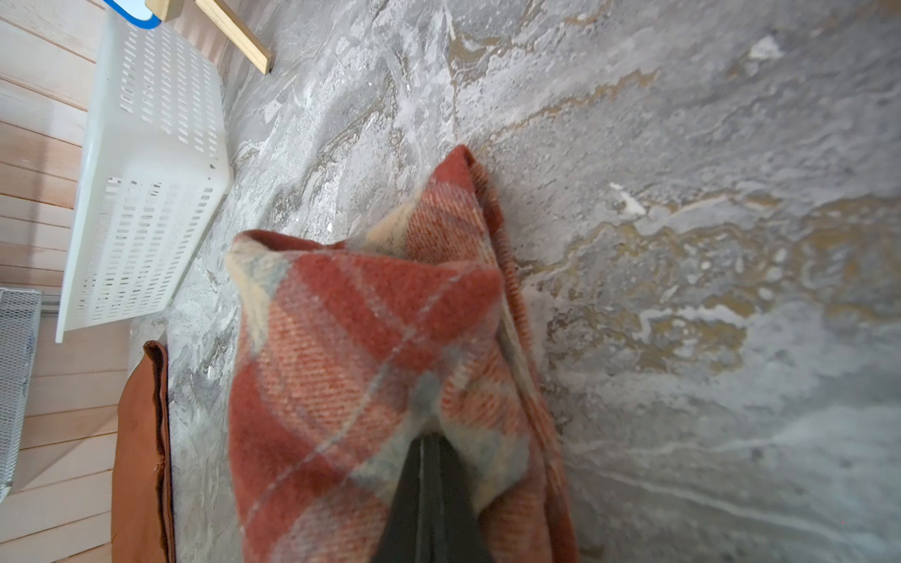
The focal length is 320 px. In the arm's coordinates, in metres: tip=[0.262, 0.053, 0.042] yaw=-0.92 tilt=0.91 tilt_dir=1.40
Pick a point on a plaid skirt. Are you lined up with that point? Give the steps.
Plaid skirt: pixel (365, 341)
Where the gripper would land, going straight down: (437, 457)
Error right in the image ≈ -0.010 m
Error up in the image ≈ 0.033 m
Image right, in the arm's axes = (cos(yaw), sin(yaw)) = (cos(-0.92), sin(-0.92)) = (0.606, -0.796)
Image up, in the arm's axes = (-sin(yaw), cos(yaw)) = (0.796, 0.606)
Move = error right × image right + error up × image up = -0.010 × (0.606, -0.796) + 0.033 × (0.796, 0.606) = (0.020, 0.028) m
Target = tip + move = (0.262, 0.053) + (0.020, 0.028) = (0.282, 0.081) m
Distance to move = √(0.020² + 0.028²) = 0.034 m
Lined up (within 0.02 m)? 0.034 ≥ 0.02, so no
